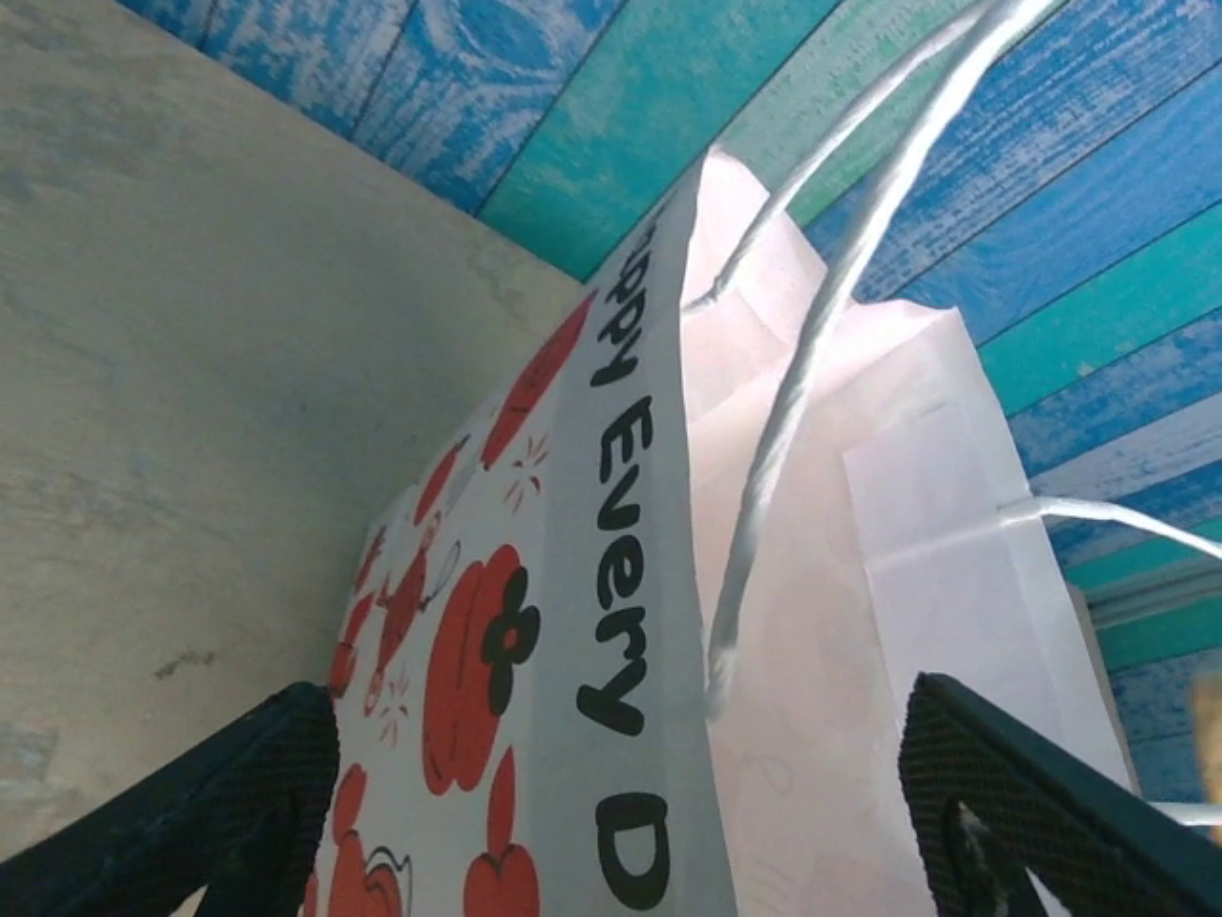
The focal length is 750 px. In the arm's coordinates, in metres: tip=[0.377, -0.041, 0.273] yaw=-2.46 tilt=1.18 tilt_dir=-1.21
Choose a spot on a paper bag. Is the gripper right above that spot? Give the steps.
Paper bag: pixel (898, 575)
Where the gripper would land: (198, 879)
Gap right in the picture ≈ 0.123 m
Gap up in the picture ≈ 0.065 m
Picture right, in the arm's axes = (cos(yaw), sin(yaw)) = (cos(-2.46), sin(-2.46)) = (-0.777, -0.630)
Picture up, in the arm's axes = (-sin(yaw), cos(yaw)) = (0.630, -0.777)
Move = gap right × picture right + gap up × picture up = 0.123 × (-0.777, -0.630) + 0.065 × (0.630, -0.777) = (-0.055, -0.128) m
New position = tip + move = (0.377, -0.041) + (-0.055, -0.128) = (0.322, -0.169) m
Length of the move = √((-0.055)² + (-0.128)²) = 0.139 m
Lined up (within 0.02 m)? 0.139 ≥ 0.02, so no
